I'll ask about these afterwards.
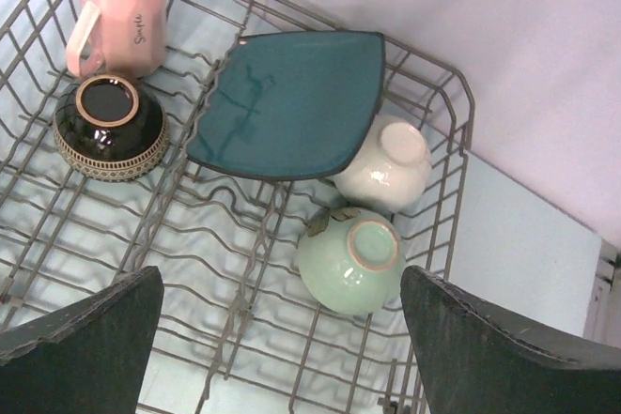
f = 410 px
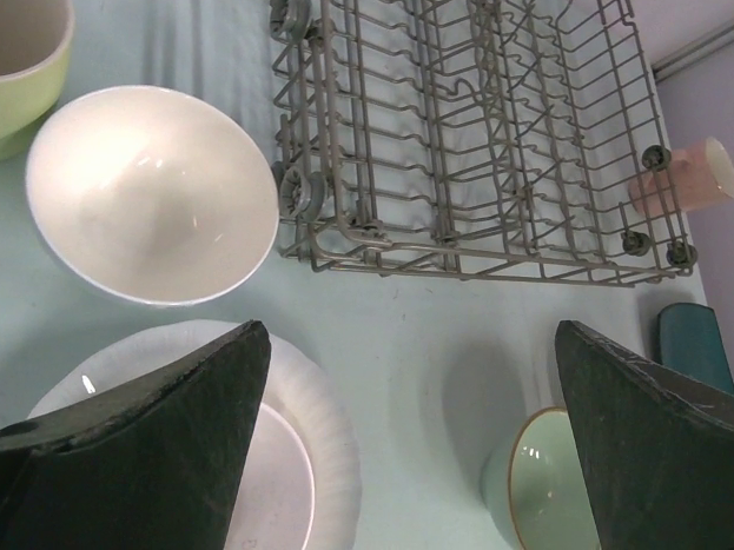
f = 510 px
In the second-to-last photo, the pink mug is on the left.
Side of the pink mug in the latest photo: right.
